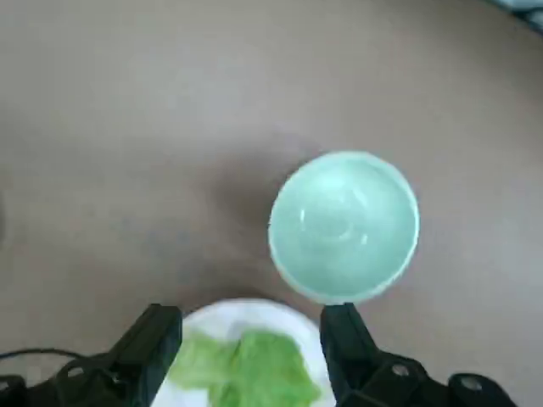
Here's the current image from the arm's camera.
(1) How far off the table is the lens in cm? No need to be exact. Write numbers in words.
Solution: Thirty centimetres.
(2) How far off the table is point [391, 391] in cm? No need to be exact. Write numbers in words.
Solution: Twenty-three centimetres.
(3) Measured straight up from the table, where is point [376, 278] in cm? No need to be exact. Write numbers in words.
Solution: Four centimetres.
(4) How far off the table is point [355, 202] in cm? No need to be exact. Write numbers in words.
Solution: Two centimetres.
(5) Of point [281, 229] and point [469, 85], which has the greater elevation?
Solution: Point [281, 229].
